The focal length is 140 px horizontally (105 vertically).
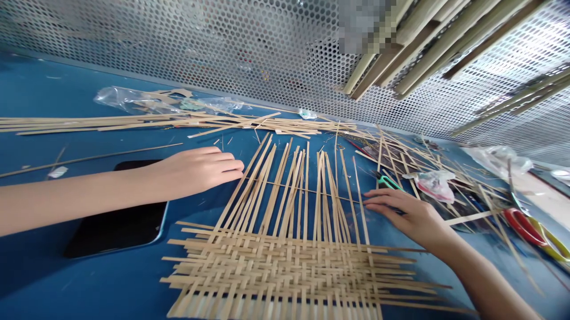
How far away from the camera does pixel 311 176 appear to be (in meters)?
0.28

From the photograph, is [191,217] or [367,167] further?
[367,167]

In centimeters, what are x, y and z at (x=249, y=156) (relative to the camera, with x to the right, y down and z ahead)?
(-7.5, -0.9, 27.7)

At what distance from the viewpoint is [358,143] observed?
39.6 cm

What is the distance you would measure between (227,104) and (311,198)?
37.8 cm

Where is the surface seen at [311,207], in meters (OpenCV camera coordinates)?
(0.039, 0.102, 0.227)

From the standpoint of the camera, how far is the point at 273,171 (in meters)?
0.27

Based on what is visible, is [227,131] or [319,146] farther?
[319,146]

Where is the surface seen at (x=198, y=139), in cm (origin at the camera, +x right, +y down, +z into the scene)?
(-17.7, -5.2, 28.1)

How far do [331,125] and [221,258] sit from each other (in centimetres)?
44.9

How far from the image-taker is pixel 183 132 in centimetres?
28.5

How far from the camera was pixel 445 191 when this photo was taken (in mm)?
310

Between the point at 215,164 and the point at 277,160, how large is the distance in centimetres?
13.4

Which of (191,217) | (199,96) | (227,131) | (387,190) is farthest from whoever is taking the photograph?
(199,96)

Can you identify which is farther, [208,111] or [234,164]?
[208,111]

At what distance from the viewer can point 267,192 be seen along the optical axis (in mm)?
230

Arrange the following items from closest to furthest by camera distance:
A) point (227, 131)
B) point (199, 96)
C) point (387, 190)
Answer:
1. point (387, 190)
2. point (227, 131)
3. point (199, 96)

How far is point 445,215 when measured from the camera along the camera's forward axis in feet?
0.91

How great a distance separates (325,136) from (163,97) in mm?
438

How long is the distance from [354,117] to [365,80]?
14.5 cm

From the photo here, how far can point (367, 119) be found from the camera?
0.48 metres

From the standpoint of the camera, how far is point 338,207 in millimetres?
235

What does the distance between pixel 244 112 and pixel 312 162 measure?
0.26 meters
